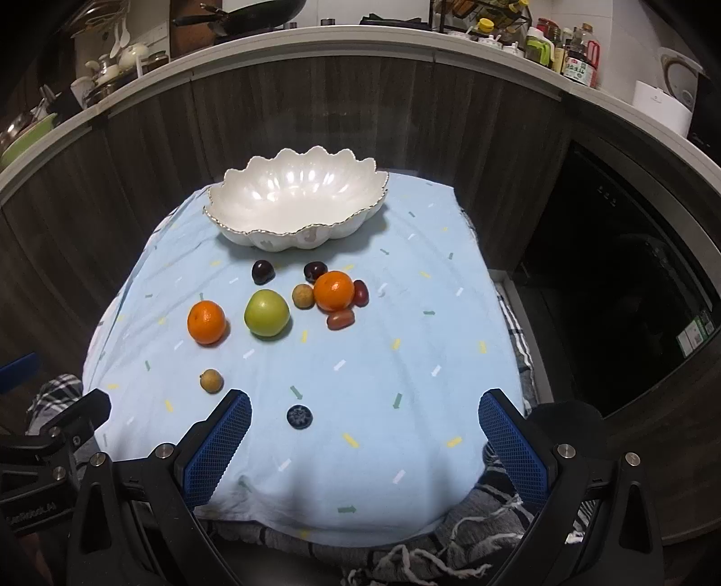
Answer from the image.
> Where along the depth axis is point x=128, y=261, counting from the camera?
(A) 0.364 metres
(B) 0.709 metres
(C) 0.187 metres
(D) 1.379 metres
(B) 0.709 metres
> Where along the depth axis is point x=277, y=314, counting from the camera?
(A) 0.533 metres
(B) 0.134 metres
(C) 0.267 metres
(C) 0.267 metres
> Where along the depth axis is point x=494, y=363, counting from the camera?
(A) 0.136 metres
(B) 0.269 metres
(B) 0.269 metres
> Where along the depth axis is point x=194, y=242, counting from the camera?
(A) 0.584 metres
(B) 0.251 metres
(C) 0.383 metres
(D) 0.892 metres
(C) 0.383 metres
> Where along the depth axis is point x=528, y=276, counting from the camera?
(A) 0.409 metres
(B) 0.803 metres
(B) 0.803 metres
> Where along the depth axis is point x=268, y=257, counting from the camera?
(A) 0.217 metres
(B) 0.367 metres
(B) 0.367 metres
